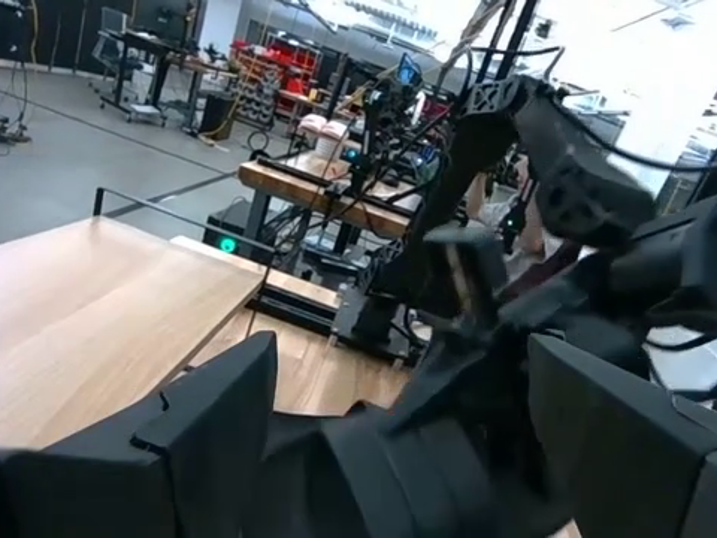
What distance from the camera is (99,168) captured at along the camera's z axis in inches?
146.86

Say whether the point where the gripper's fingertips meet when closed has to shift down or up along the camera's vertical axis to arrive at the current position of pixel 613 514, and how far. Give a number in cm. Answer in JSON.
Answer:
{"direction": "down", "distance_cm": 1.8}

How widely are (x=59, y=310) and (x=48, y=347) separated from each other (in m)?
0.05

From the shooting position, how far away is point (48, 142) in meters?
3.85

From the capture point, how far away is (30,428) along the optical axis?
25.1 centimetres

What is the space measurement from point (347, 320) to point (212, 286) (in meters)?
0.35

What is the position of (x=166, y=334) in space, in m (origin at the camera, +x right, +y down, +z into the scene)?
(-0.145, 0.049, 0.368)

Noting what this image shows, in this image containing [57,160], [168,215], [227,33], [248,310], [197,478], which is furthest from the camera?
[227,33]

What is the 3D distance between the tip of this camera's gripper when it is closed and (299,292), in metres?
0.77

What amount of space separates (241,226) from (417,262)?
166.7 cm

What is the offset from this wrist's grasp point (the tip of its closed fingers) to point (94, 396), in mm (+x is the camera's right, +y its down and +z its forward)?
(-168, 56, 177)

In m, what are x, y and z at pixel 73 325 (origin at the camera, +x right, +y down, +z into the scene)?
(-0.200, 0.039, 0.340)

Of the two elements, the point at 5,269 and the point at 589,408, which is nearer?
the point at 589,408

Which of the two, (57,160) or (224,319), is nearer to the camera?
(224,319)

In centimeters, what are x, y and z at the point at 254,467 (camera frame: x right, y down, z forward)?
(-1.9, 3.7, 9.1)

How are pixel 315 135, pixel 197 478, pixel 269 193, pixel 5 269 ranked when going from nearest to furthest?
pixel 197 478 < pixel 5 269 < pixel 269 193 < pixel 315 135

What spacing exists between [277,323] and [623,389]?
2.303 feet

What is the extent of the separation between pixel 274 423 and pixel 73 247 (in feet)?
0.84

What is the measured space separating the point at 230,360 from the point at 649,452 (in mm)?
68

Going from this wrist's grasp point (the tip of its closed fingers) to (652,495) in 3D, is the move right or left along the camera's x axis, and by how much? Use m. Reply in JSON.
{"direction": "right", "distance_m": 0.028}

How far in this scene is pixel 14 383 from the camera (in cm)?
27.5

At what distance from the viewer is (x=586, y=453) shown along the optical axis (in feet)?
0.26

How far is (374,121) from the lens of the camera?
5.675ft

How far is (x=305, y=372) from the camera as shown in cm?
65.2

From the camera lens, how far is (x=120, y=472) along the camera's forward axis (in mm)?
52

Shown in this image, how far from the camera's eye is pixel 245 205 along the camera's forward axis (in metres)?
2.49

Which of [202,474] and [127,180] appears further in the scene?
[127,180]
